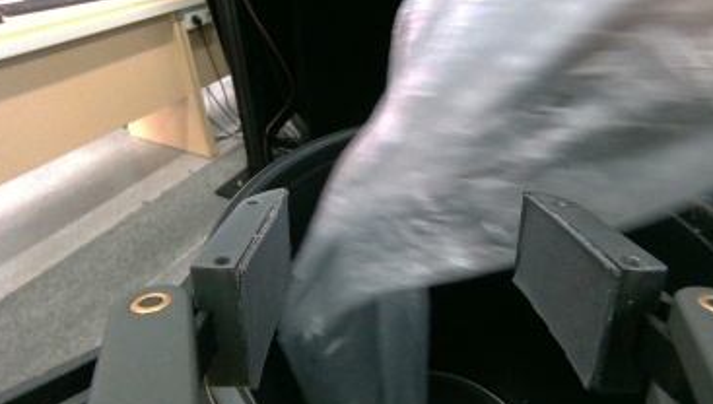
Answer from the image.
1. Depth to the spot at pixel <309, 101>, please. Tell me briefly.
170 centimeters, roughly.
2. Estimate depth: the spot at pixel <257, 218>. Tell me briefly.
Looks like 9 centimeters.
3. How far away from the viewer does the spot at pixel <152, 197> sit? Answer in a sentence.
It's about 184 centimeters away.
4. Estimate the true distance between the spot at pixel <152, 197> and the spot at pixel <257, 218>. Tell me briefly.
Best guess: 195 centimeters.
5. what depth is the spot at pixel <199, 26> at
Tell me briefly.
184 centimeters.
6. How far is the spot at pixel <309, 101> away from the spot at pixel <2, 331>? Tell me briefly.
Approximately 126 centimeters.
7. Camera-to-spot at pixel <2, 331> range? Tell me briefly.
Close to 130 centimeters.
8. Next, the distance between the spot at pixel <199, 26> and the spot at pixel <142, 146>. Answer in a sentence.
It's about 74 centimeters.
